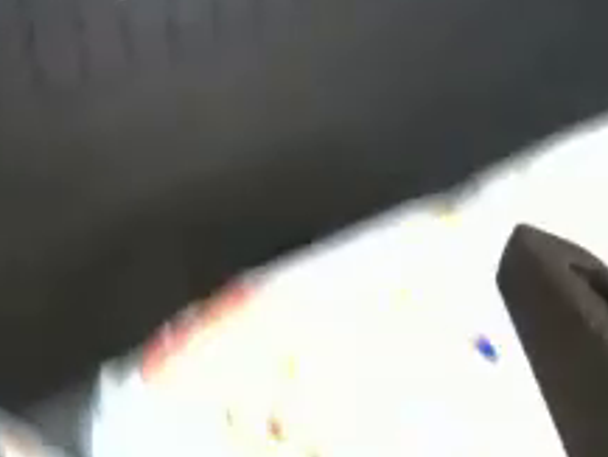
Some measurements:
[request] What's the extra depth of the point at (267, 51) beyond the point at (469, 421)? A rough figure will do.
[reply] approximately 27 cm
[request] What is the depth value of the point at (102, 192)? A rough figure will do.
[reply] approximately 42 cm
[request] What's the depth to the point at (312, 51)? A rough figure will do.
[reply] approximately 50 cm
